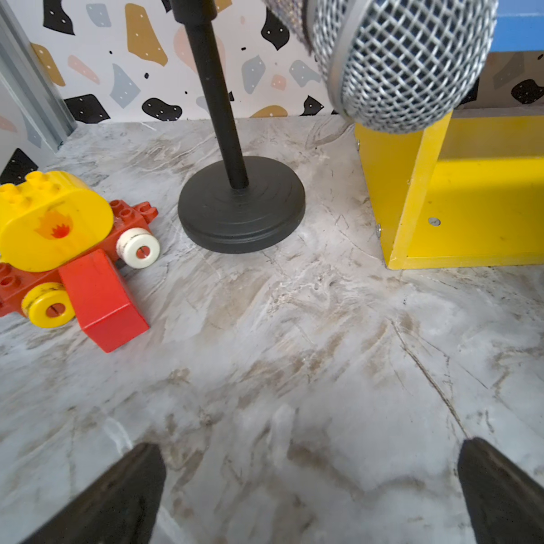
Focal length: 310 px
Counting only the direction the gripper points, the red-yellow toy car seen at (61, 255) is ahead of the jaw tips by 12 cm.
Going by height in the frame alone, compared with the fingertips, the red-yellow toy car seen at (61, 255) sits higher.
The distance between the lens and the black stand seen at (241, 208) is 25 cm.
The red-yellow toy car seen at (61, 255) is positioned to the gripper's left.
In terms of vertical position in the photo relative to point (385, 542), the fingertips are further up.
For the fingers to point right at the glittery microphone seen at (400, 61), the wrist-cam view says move up.
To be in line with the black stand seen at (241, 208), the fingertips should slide 6 cm to the left.
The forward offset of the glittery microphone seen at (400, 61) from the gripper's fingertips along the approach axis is 4 cm.
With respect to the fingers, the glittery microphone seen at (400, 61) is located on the right.
